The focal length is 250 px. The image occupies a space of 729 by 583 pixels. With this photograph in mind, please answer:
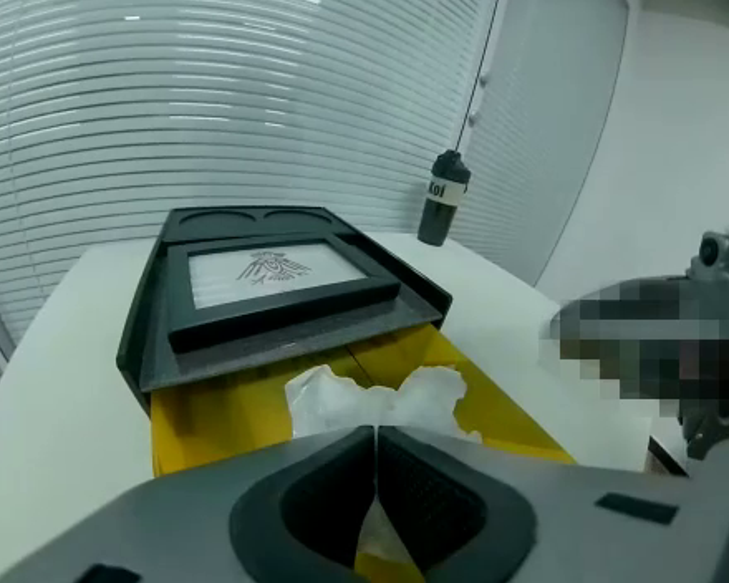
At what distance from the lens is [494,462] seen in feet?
0.186

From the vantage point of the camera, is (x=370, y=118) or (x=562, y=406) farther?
(x=370, y=118)

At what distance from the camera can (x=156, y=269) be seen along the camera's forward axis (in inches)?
5.91

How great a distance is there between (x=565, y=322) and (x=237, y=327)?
0.184 meters

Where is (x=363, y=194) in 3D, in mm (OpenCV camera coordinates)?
(-2, -210, 523)

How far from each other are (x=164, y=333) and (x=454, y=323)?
0.293 meters

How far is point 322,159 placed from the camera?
0.440 metres

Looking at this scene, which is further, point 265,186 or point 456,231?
point 456,231

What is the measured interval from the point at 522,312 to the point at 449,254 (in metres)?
0.222

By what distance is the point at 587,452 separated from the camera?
153 mm

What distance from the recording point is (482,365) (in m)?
0.243

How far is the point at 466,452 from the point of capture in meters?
0.066

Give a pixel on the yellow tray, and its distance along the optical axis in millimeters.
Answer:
(209,426), 127 millimeters

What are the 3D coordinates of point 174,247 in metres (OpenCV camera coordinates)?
(-0.145, -0.035, 0.166)

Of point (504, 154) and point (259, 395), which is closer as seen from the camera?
point (259, 395)

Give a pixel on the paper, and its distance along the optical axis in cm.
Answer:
[375, 393], 12.3 cm

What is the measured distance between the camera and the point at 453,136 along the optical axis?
0.544m

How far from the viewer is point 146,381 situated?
0.285ft

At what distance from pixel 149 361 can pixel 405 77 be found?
0.594 m
